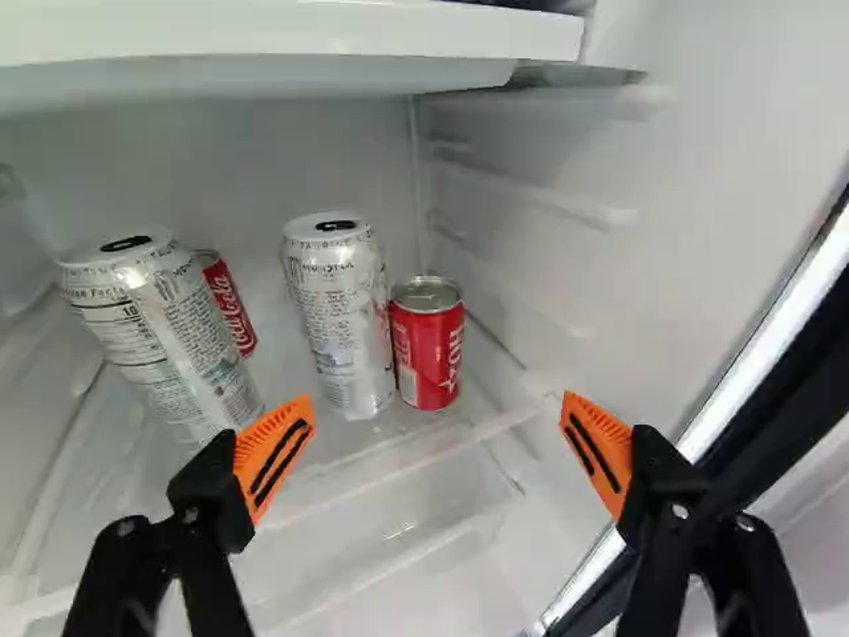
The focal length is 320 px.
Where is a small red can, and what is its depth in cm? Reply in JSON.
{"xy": [216, 271], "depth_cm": 28.6}
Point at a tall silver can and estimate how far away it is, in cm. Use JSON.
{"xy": [332, 255], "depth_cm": 18.5}
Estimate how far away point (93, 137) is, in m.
0.26
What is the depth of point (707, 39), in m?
0.13
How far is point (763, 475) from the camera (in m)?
0.16
